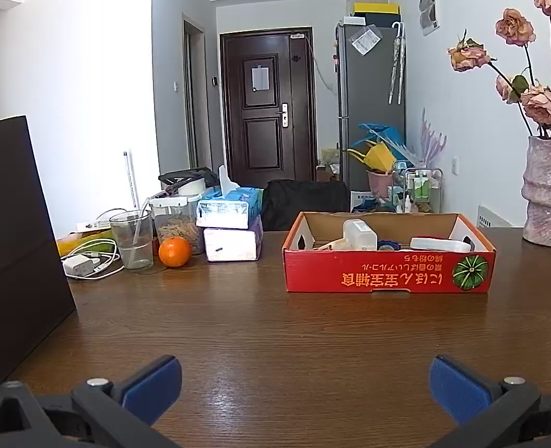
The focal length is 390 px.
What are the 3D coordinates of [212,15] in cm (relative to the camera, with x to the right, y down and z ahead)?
(-82.7, -264.3, 439.9)

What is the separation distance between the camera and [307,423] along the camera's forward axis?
12.92 inches

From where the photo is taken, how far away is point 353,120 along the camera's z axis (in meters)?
3.18

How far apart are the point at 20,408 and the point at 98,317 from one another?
540mm

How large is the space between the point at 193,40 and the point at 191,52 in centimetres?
14.6

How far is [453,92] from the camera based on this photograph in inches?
77.50

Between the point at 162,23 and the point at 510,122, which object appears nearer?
the point at 510,122

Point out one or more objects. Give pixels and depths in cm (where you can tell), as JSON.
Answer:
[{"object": "white bottle", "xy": [360, 233], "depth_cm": 65.4}, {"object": "orange", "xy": [174, 252], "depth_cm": 71.5}, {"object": "red cardboard box", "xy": [386, 269], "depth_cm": 55.7}, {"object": "drinking glass", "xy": [133, 240]}, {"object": "clear jar", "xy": [174, 225]}]

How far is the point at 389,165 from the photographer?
8.847ft

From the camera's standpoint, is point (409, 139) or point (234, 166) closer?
point (409, 139)

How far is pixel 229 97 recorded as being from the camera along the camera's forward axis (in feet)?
15.80

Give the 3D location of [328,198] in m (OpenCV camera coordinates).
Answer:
(0.269, -0.130, 1.975)

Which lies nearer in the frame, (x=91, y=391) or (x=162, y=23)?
(x=91, y=391)

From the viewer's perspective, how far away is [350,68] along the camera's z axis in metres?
3.05

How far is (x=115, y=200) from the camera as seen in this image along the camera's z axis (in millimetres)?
2995

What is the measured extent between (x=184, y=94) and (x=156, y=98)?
754 millimetres

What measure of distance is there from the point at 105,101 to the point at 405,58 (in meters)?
2.44

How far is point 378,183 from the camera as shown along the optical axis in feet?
9.56
